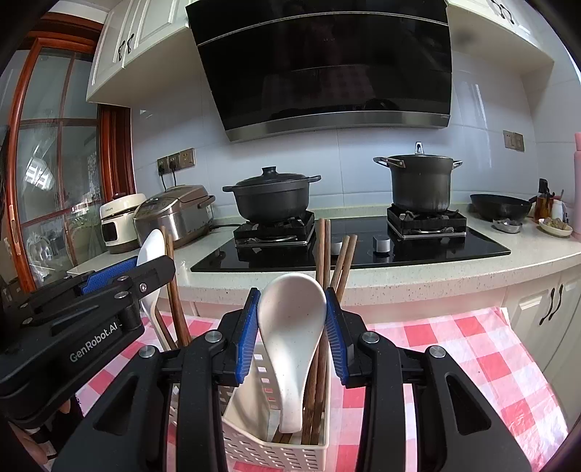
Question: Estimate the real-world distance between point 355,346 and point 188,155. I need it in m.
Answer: Around 1.142 meters.

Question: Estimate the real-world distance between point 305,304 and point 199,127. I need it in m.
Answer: Around 1.099 meters.

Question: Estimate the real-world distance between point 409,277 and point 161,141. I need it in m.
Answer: Around 1.264 meters.

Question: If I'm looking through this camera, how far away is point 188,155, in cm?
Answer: Around 97.4 centimeters.

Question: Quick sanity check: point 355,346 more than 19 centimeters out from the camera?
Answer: Nope.

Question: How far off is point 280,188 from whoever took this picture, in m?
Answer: Around 0.581 meters.

